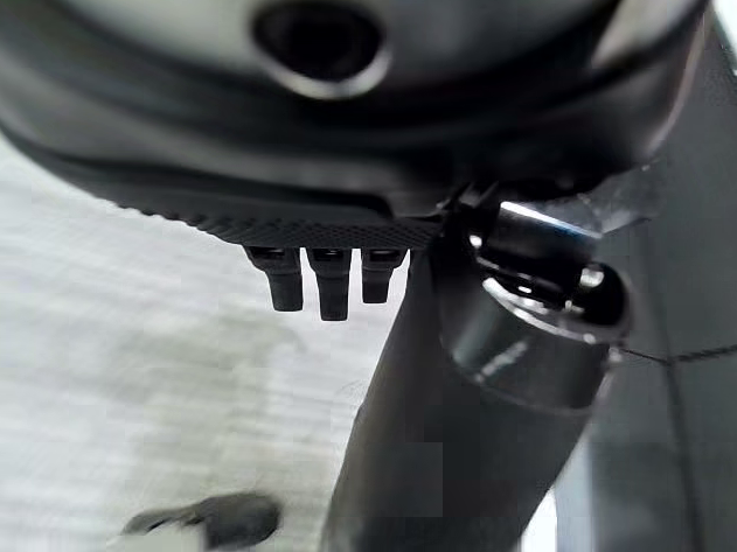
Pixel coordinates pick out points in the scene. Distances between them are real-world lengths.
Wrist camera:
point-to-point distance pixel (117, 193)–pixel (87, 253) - 63.1 cm
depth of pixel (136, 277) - 57.4 cm
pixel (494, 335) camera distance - 7.4 cm
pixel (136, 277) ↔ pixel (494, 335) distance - 63.5 cm
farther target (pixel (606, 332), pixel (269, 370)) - Pixel (269, 370)
